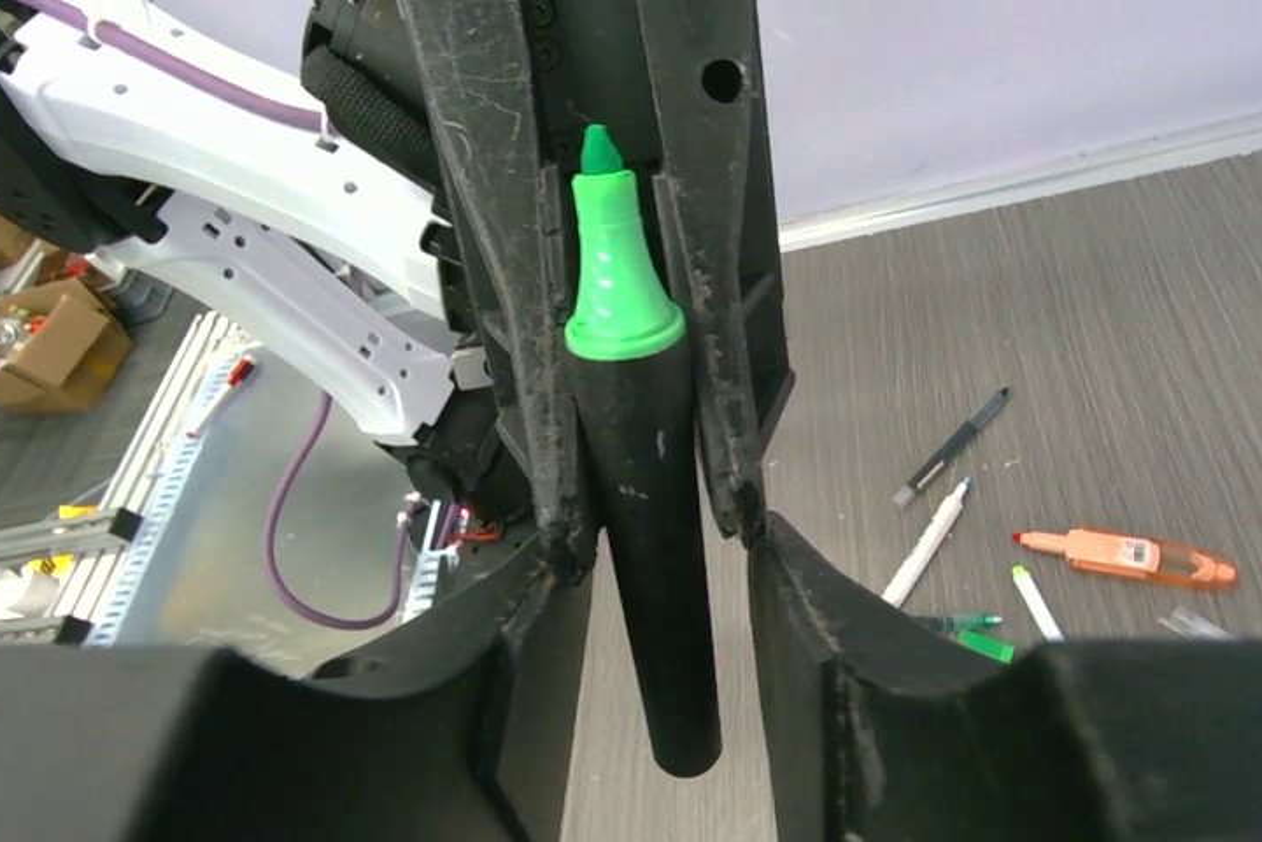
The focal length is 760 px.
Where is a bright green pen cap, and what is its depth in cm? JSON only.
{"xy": [626, 323], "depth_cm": 9.8}
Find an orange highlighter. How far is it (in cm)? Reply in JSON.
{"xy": [1147, 560], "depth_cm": 43.8}
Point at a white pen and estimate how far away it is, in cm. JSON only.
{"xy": [950, 507], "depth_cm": 50.1}
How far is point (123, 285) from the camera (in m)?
2.680
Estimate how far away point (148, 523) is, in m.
0.794
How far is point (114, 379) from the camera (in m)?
2.614
